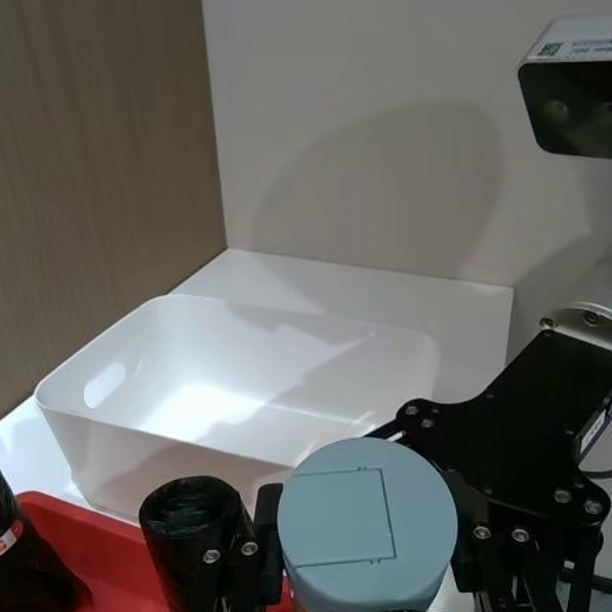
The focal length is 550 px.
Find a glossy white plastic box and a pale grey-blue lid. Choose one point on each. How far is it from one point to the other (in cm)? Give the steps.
Glossy white plastic box: pixel (197, 385), depth ≈ 59.3 cm
Pale grey-blue lid: pixel (367, 521), depth ≈ 15.4 cm
Gap across the image ≈ 16.3 cm
Depth gap = 59.3 − 15.4 = 43.9 cm
Total distance = √(gap across the image² + depth gap²) = √(16.3² + 43.9²) = 46.8 cm
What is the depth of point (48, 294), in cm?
60.1
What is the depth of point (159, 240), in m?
0.771
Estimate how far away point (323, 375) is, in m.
0.556
